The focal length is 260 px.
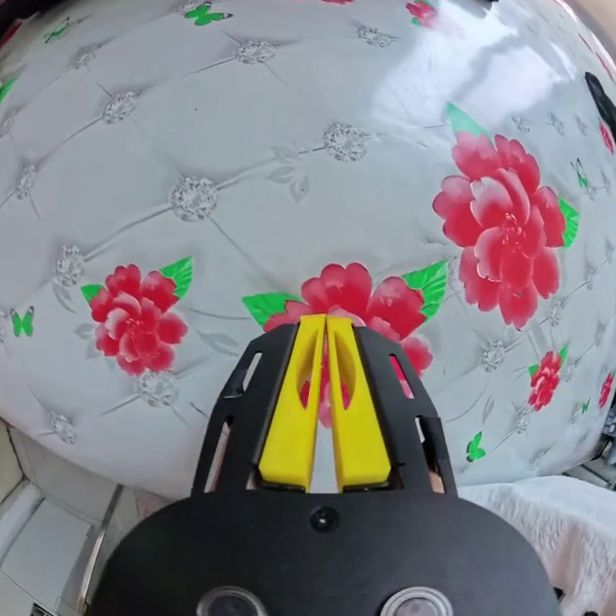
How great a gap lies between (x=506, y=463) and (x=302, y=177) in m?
0.435

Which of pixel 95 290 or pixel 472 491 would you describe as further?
pixel 472 491

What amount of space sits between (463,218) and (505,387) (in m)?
0.201

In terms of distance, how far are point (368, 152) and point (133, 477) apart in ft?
1.238

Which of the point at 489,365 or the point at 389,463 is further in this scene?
the point at 489,365

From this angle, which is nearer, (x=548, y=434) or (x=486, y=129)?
(x=486, y=129)

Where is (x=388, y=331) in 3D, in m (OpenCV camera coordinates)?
(0.070, 0.020, 0.216)

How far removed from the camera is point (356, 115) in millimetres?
192

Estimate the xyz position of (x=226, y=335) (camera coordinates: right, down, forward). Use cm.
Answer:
(-6.4, 2.1, 19.8)

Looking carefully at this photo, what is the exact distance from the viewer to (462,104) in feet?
0.667

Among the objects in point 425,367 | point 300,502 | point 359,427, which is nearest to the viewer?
point 300,502

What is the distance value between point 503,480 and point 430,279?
0.341m

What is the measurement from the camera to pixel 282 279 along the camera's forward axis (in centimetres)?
20.0

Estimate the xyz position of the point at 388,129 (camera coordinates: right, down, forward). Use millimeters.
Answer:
(70, -163, 197)

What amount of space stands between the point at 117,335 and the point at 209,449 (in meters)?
0.177

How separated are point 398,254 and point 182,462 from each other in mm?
268

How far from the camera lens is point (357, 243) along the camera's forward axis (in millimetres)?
205

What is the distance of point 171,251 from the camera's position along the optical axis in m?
0.186

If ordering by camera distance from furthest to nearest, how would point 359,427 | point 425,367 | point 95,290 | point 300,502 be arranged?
point 425,367
point 95,290
point 359,427
point 300,502

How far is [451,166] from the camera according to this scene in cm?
20.8

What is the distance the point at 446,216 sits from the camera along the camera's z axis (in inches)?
8.33

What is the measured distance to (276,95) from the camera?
0.595ft

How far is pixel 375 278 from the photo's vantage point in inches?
8.25
